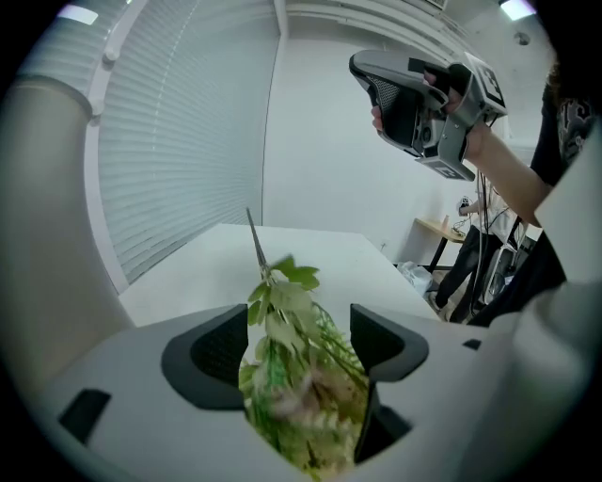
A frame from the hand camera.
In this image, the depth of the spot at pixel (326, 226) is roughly 128.3 cm.
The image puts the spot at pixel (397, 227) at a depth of 131.5 cm.
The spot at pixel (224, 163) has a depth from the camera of 53.7 cm.
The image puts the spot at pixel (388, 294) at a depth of 24.7 cm.
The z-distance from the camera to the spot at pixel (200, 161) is 39.0 cm.
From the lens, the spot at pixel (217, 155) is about 47.9 cm away.
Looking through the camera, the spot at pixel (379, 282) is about 27.8 cm away.
